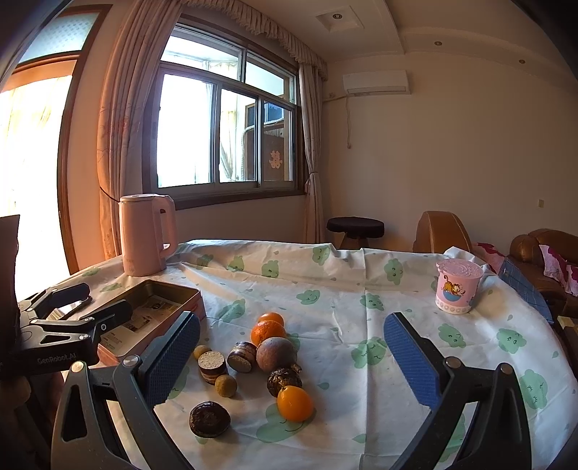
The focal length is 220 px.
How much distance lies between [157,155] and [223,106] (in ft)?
2.428

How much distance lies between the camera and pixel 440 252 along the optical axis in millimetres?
1057

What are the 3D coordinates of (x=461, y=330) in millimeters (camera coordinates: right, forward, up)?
(289, 275, -139)

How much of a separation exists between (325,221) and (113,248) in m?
2.244

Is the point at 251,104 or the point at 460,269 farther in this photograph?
the point at 251,104

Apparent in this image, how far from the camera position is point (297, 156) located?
237.2cm

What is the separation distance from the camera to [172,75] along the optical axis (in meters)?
1.035

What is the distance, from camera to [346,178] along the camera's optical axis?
99.24 inches

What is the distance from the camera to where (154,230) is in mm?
513

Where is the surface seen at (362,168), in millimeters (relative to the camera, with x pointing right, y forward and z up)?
(833, 2388, 946)

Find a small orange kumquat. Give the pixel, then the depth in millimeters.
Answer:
[294,403], 170 millimeters

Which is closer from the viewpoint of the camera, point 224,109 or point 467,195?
point 224,109

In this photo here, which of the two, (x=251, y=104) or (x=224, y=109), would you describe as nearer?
(x=224, y=109)

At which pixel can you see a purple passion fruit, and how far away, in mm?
[275, 354], 222 mm

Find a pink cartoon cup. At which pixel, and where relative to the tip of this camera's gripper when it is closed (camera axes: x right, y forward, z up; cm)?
(458, 286), offset (29.9, 18.3, -3.0)

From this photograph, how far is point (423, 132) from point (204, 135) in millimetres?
2192

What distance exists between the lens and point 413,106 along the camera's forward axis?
5.982 ft

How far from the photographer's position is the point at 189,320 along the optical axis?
3.85 inches

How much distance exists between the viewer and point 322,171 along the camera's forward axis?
2.544 metres

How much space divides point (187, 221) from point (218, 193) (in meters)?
0.335
